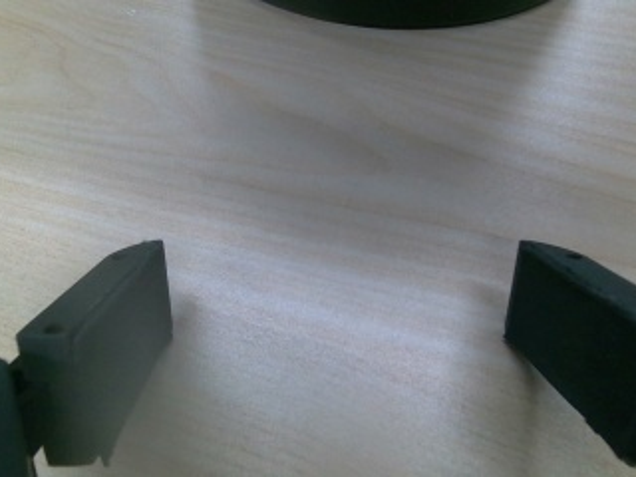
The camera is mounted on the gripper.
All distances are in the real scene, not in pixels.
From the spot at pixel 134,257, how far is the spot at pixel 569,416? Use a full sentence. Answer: Between the spot at pixel 134,257 and the spot at pixel 569,416, the distance is 97 mm.
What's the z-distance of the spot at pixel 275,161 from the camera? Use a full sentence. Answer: From the viewpoint of this photo, the spot at pixel 275,161 is 125 mm away.
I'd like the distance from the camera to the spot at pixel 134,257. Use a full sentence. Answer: The spot at pixel 134,257 is at a depth of 79 mm.
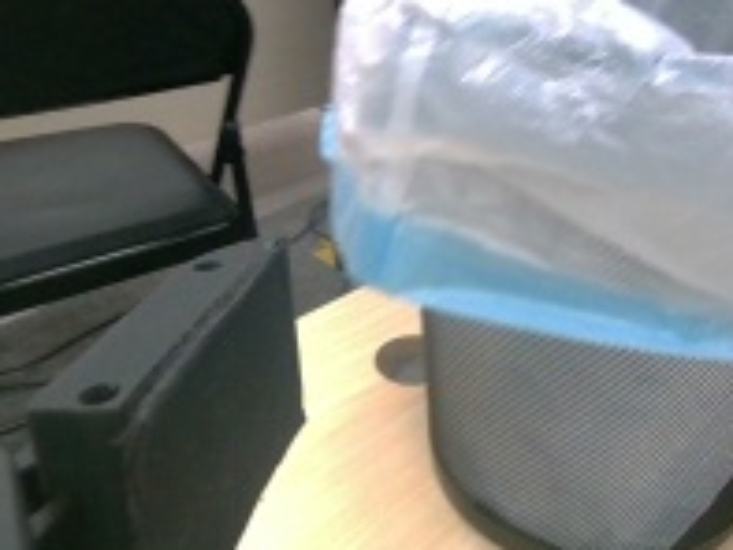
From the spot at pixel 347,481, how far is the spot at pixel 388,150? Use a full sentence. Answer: Between the spot at pixel 347,481 and the spot at pixel 388,150, the distance is 232 mm.
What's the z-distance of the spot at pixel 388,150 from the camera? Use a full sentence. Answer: From the viewpoint of this photo, the spot at pixel 388,150 is 271 mm away.
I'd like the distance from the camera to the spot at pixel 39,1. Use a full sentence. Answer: The spot at pixel 39,1 is at a depth of 883 mm.
